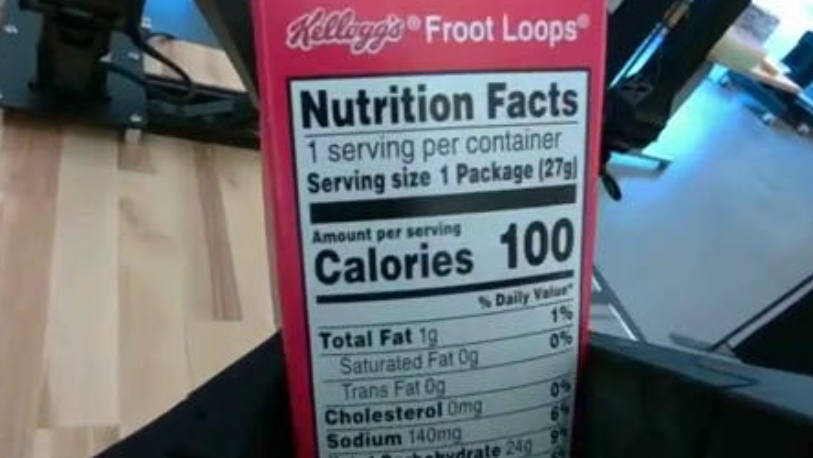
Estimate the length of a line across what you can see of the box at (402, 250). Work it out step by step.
Physical size ≈ 4.3 cm
Edges: (275, 250), (590, 250)
Size in the image = 590 − 275 = 315 px
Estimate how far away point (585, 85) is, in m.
0.075
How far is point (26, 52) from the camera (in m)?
0.533
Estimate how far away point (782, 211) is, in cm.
335.5
